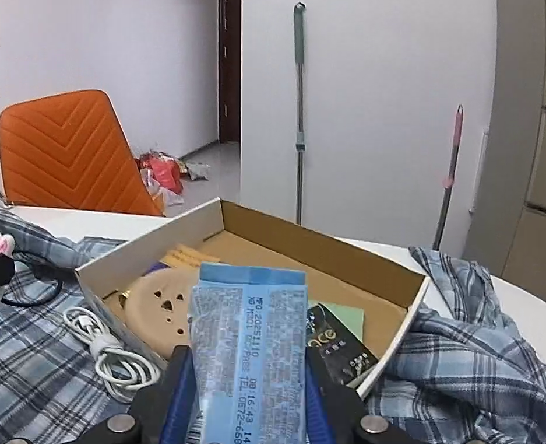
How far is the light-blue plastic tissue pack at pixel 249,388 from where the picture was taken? roughly 9.5 cm
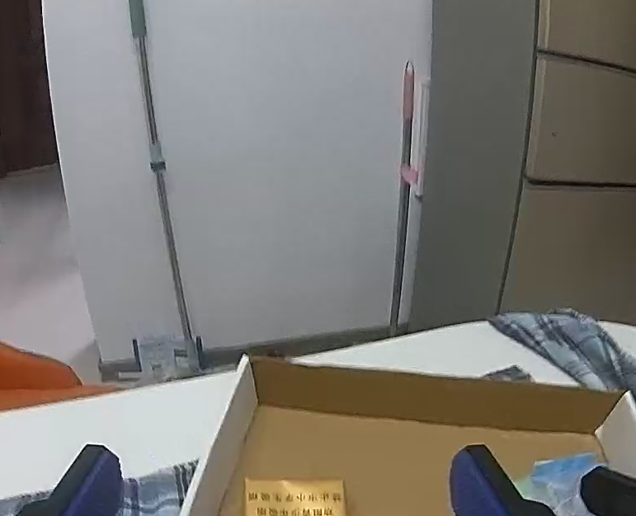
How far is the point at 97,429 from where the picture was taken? roughly 30.4 cm
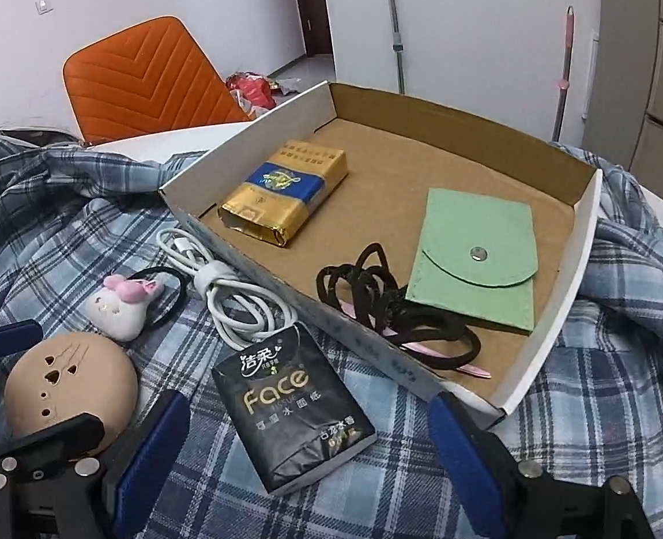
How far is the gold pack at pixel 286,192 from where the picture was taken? roughly 22.9 cm
